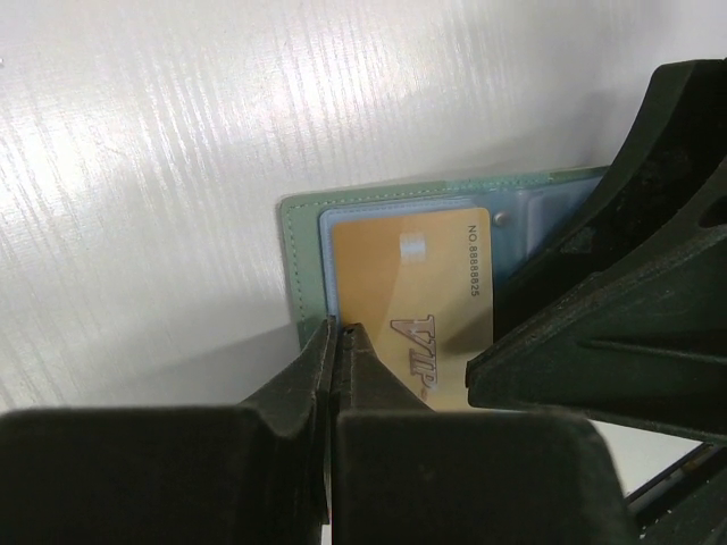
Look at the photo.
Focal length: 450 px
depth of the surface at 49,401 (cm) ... 12
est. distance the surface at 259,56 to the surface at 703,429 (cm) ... 16
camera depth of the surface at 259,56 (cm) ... 13
